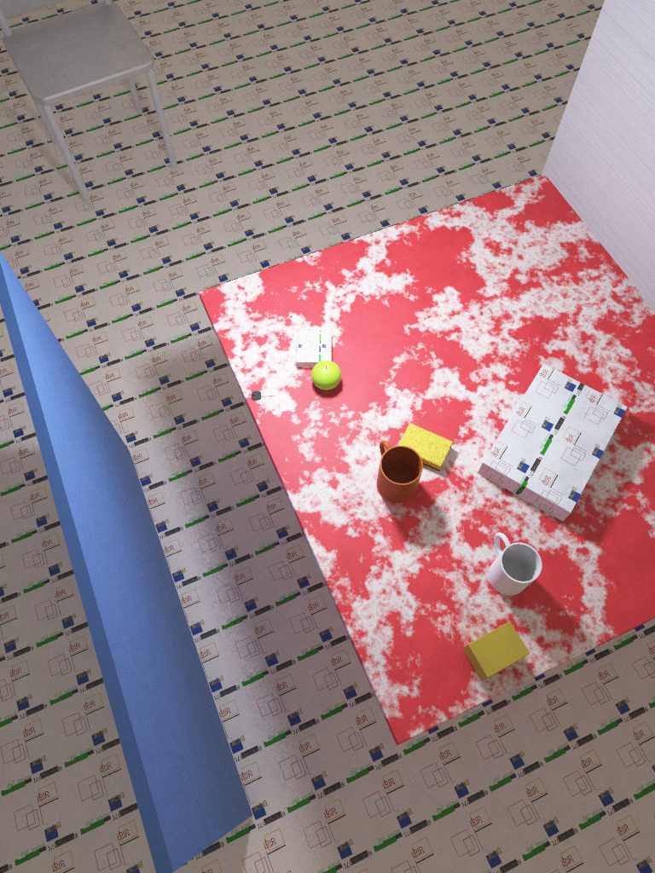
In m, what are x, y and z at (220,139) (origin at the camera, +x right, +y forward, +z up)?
(-0.452, 2.800, 1.254)

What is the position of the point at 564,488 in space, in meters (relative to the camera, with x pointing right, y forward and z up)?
(0.480, 1.345, -0.106)

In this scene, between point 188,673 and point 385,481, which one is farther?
point 188,673

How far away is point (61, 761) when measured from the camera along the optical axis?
1766 millimetres

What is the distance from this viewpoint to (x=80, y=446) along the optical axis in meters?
1.35

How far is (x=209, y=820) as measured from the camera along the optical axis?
3.827ft

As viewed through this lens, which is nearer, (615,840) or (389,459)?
(389,459)

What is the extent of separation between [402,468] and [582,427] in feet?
1.27

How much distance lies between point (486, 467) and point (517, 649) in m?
0.36

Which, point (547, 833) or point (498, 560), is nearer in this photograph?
point (498, 560)

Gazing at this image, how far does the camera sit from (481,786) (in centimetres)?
173.9

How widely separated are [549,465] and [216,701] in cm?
111.9

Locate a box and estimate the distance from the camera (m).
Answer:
[495,650], 1.208 m

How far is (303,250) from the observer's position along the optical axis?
2535 millimetres

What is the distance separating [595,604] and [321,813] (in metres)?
0.94

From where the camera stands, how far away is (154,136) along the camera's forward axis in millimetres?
2808

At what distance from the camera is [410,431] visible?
1435 millimetres

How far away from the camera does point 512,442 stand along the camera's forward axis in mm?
1391
